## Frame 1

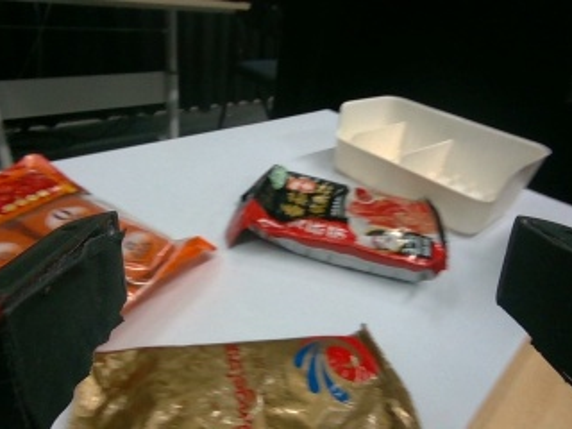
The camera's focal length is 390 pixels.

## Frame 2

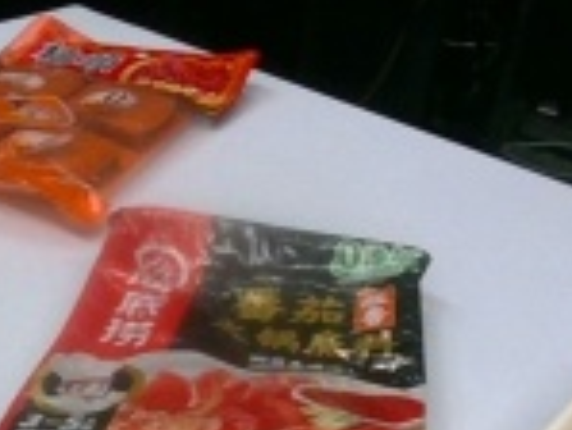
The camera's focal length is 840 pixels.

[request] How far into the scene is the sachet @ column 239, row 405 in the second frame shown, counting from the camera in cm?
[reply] About 27.9cm.
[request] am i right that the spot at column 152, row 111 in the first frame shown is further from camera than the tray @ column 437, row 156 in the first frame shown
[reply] Yep.
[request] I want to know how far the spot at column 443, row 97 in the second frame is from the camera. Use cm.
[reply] About 189.0cm.
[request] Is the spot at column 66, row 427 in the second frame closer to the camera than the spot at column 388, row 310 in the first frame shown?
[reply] Yep.
